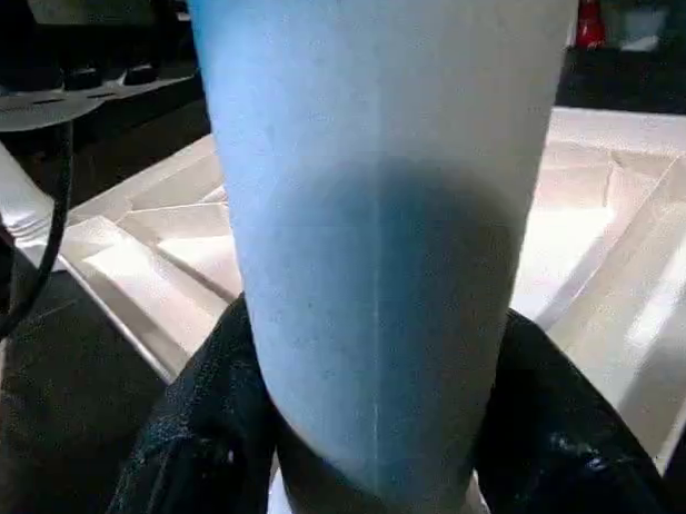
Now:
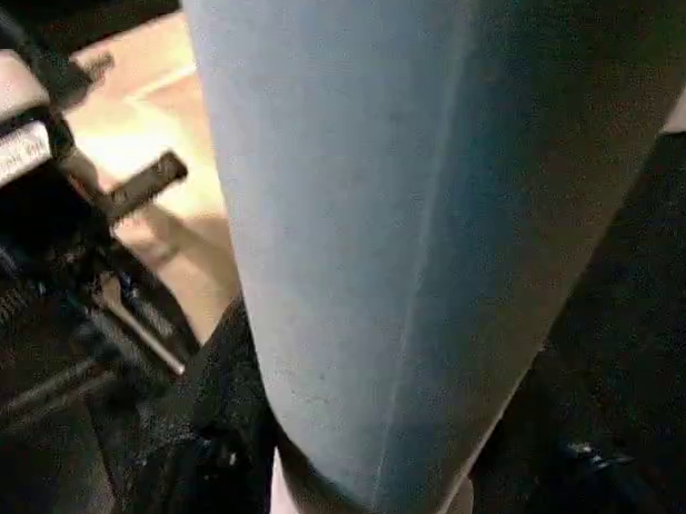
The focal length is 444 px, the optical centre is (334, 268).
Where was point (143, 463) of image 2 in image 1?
on the gripper
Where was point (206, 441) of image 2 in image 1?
on the gripper
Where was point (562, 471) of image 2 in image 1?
on the gripper
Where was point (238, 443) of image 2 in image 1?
on the gripper
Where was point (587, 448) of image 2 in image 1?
on the gripper
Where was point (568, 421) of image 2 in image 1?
on the gripper
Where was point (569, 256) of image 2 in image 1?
on the gripper
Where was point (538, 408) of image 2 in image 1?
on the gripper
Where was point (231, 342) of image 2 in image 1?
on the gripper
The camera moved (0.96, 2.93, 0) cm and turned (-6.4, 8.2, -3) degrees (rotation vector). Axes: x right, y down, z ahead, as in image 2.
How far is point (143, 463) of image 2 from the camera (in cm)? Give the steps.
In image 1: it moves with the camera, so can't triangulate
Estimated depth ≈ 6.0 cm
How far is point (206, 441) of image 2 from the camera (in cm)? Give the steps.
In image 1: it moves with the camera, so can't triangulate
Estimated depth ≈ 6.3 cm
